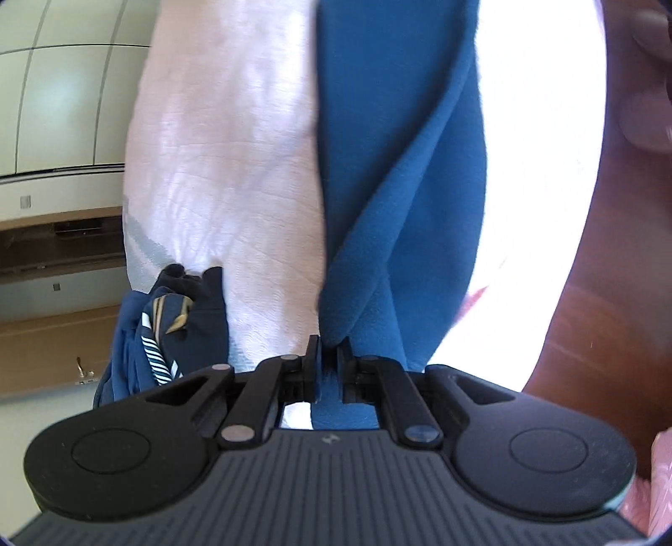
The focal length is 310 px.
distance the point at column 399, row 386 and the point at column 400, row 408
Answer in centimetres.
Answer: 1.2 cm.
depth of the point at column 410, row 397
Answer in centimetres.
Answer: 7.6 cm.
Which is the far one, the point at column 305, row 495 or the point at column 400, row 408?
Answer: The point at column 400, row 408.
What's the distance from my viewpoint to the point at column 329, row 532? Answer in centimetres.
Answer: 3.7 cm.
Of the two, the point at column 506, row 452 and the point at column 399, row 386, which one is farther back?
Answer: The point at column 399, row 386.
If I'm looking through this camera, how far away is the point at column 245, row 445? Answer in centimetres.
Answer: 5.8 cm.
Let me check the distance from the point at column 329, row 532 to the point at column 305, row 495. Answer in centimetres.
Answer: 1.0 cm.
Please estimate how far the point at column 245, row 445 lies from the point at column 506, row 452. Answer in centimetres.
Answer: 5.6 cm.
